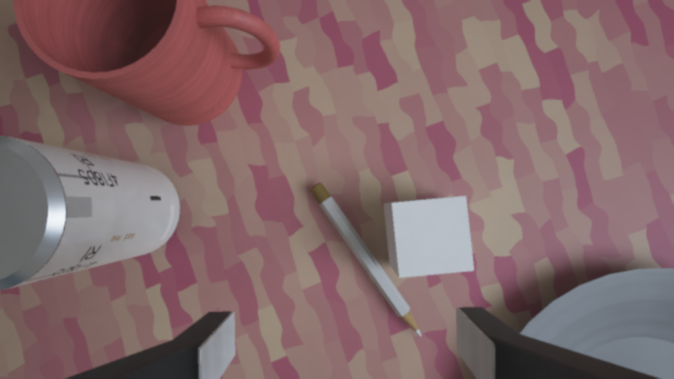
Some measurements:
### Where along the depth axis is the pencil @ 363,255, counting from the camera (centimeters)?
approx. 26.5 cm

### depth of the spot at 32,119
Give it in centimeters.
approx. 28.1 cm

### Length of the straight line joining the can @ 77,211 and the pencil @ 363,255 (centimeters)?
approx. 16.9 cm

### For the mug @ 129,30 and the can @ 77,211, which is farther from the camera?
the mug

